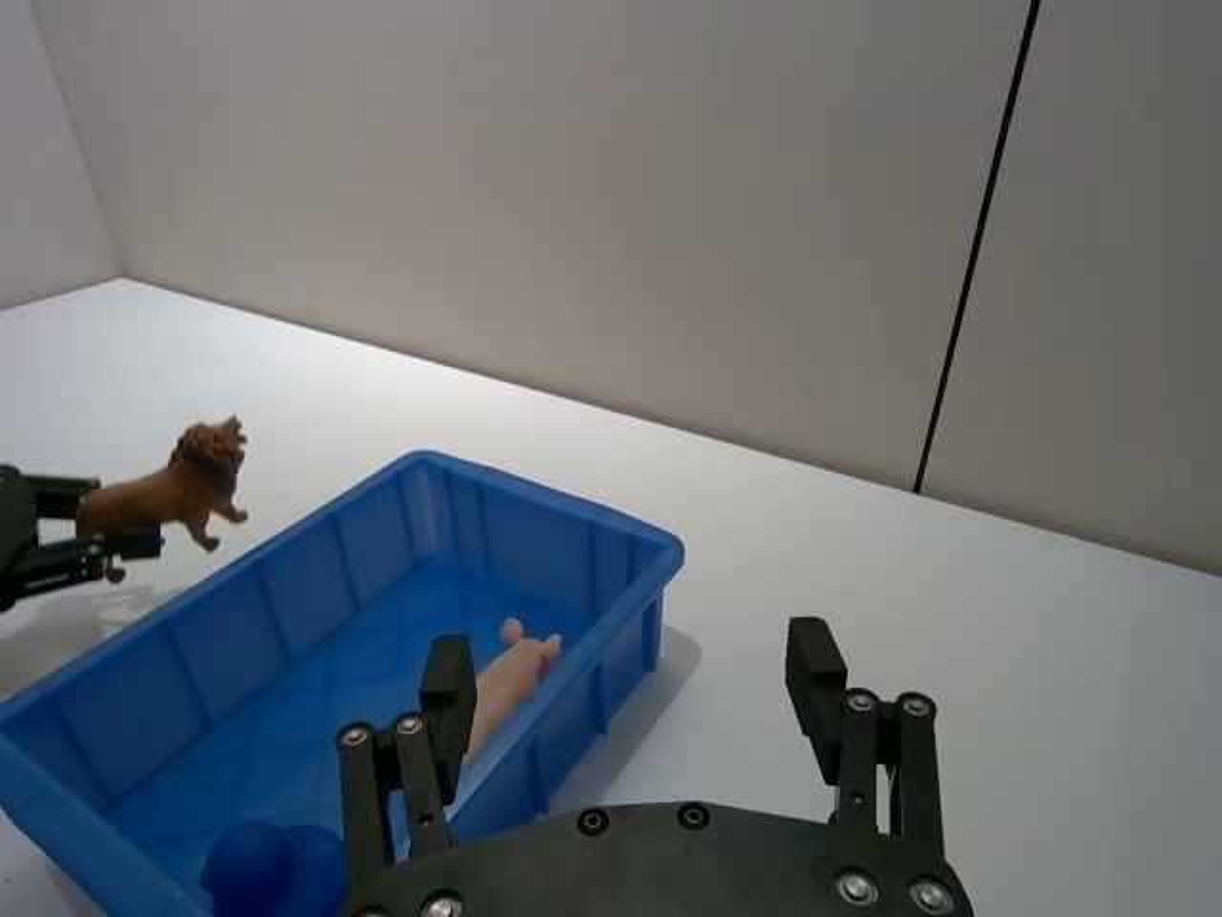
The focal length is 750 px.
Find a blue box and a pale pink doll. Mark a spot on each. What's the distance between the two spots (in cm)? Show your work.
Blue box: at (556, 556), depth ≈ 40.8 cm
Pale pink doll: at (501, 692), depth ≈ 31.6 cm
Offset in the image plane ≈ 4.9 cm
Depth offset = 40.8 − 31.6 = 9.2 cm
Distance = √(offset in the image plane² + depth offset²) = √(4.9² + 9.2²) = 10.4 cm
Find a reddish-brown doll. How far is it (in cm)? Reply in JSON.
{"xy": [174, 495], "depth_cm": 39.0}
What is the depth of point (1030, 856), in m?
0.302
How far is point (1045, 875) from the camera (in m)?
0.295
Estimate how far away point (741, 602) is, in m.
0.434
